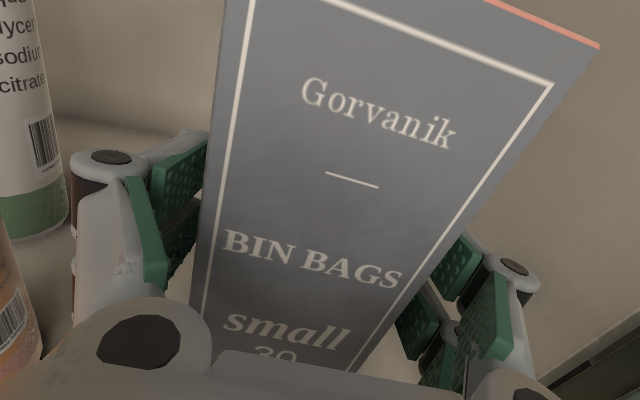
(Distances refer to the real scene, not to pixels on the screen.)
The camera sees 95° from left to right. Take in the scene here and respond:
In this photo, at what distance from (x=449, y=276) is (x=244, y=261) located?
0.222 feet

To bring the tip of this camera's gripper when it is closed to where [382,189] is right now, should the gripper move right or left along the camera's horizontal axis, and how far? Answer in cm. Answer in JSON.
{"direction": "right", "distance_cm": 2.1}

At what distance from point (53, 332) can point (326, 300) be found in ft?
0.45

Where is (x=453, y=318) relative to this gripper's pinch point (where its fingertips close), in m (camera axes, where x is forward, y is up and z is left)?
(0.043, -0.057, -0.082)

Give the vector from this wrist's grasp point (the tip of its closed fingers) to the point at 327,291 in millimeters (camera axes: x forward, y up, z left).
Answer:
(-34, -18, -8)

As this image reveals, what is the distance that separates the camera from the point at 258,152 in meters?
0.07

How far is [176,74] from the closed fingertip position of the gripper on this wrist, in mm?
242

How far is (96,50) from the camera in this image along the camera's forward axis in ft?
0.85

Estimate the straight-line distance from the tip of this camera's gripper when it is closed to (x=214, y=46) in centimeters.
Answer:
23.4

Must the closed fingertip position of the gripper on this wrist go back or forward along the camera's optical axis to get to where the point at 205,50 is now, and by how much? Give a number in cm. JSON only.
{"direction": "forward", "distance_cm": 14.8}

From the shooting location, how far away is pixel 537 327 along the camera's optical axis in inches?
5.11

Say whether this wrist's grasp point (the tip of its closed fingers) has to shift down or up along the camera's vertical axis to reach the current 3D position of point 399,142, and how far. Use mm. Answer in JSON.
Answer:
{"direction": "up", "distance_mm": 25}

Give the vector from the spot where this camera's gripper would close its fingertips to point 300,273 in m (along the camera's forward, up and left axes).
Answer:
(-0.038, -0.011, 0.001)

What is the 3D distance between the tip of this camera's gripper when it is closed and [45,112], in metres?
0.15

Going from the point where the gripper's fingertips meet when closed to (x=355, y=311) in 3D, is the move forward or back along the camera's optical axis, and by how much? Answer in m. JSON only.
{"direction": "back", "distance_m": 0.029}

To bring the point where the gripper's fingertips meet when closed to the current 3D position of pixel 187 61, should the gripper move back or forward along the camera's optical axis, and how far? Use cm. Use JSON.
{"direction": "forward", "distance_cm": 15.0}

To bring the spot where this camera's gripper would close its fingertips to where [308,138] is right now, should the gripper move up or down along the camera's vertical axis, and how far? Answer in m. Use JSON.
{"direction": "up", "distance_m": 0.025}

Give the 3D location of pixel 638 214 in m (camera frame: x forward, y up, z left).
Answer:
(0.104, -0.005, -0.112)

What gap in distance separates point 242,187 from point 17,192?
15.7 cm

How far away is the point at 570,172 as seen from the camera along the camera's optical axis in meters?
0.12
